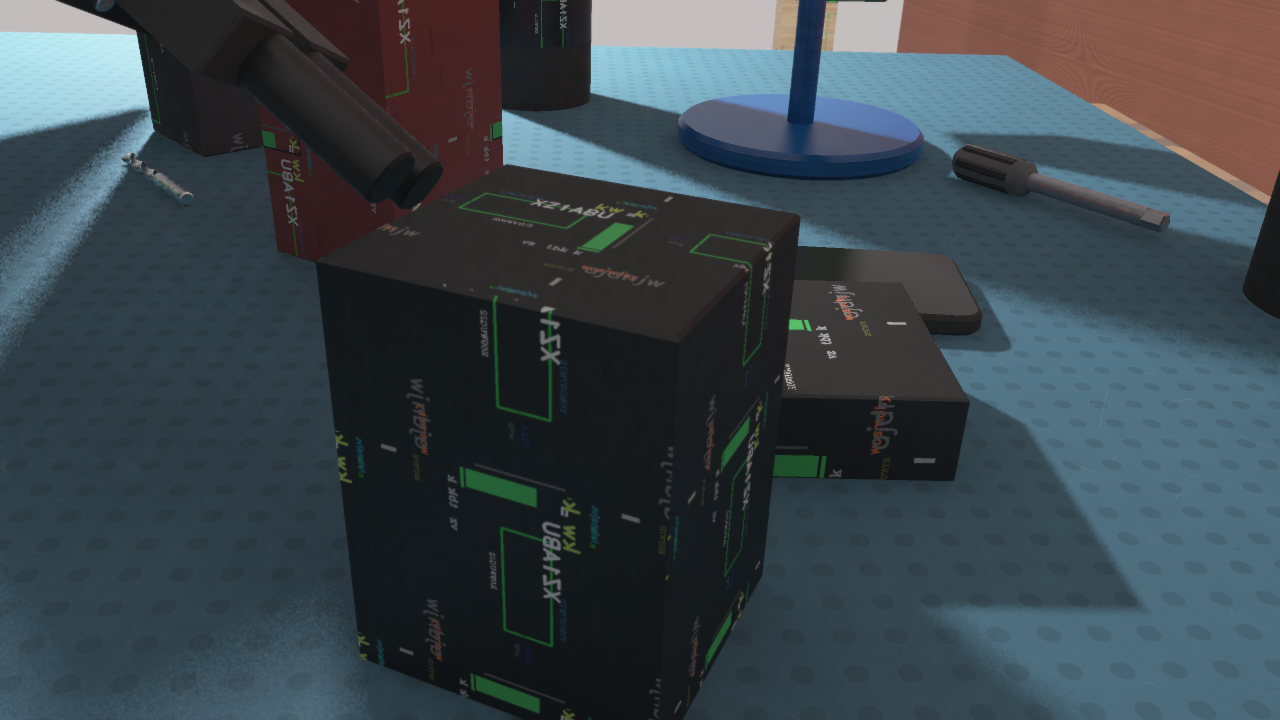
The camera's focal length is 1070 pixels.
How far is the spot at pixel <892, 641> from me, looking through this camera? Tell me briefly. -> 25.5 cm.
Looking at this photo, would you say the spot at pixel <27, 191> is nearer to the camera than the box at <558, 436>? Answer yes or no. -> no
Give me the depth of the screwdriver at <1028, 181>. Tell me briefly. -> Roughly 55.2 cm.
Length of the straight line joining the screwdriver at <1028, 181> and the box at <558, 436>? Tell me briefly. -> approx 43.3 cm
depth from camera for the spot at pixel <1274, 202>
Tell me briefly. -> Somewhere near 43.5 cm.
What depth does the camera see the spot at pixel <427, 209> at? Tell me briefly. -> 22.4 cm or so.
